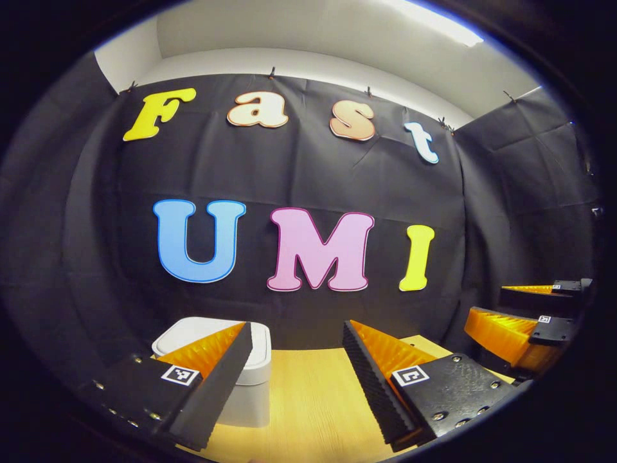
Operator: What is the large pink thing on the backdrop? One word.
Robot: Letter
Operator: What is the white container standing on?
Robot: The white container is standing on a light wooden table.
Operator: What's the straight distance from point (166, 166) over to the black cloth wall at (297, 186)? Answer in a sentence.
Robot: In the real scene, point (166, 166) and the black cloth wall at (297, 186) are separated by 501 mm, point to point.
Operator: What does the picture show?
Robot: A fisheye view shows black and orange gripper fingers over a wooden table with a white container, in front of a black cloth with colourful letters spelling "Fast UMI".
